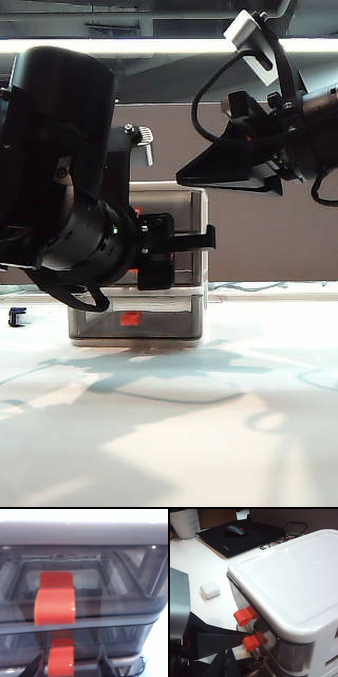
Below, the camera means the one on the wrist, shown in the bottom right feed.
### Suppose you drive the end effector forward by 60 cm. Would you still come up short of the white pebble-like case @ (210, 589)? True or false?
false

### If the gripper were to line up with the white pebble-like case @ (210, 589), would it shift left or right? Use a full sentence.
In the photo, the white pebble-like case @ (210, 589) is found to the left of the gripper.

